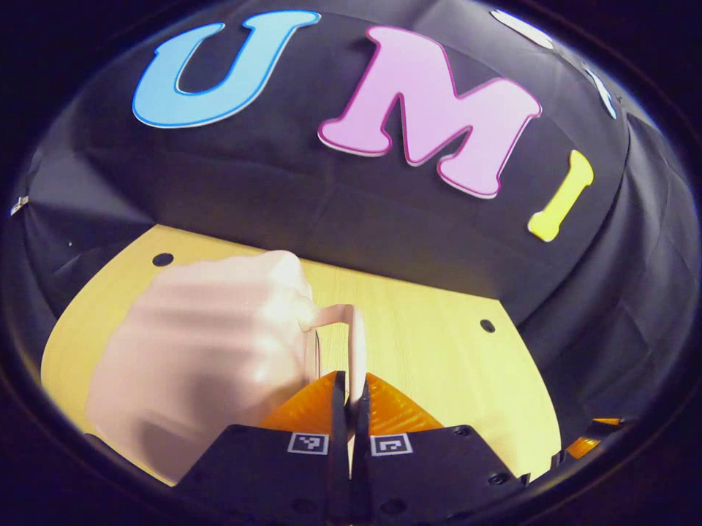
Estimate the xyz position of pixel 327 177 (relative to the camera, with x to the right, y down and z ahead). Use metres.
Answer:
(-0.039, -0.165, 0.370)

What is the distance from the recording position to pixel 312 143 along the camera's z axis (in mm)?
320

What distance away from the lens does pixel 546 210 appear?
40.3 cm

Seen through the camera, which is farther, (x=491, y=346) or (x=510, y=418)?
(x=491, y=346)

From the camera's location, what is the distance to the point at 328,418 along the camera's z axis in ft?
0.262

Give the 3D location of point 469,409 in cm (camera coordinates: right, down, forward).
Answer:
(23.3, 32.3, 32.7)

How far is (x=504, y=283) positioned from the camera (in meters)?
0.603

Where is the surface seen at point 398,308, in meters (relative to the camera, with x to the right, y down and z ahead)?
(0.114, 0.123, 0.536)

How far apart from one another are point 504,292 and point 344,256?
0.541 metres

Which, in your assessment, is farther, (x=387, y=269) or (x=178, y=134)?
(x=387, y=269)

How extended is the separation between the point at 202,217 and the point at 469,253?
625 mm

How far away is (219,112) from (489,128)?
44.4 centimetres

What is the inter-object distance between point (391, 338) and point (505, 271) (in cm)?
40.5

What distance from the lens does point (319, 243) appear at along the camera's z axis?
485mm

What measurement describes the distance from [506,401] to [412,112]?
0.666 m

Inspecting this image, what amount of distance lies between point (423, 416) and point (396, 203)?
39.2cm

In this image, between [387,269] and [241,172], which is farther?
[387,269]

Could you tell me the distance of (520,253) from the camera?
0.512 m

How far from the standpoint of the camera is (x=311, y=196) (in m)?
0.398

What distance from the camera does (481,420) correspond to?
304 mm

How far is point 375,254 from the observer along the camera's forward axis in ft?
1.684
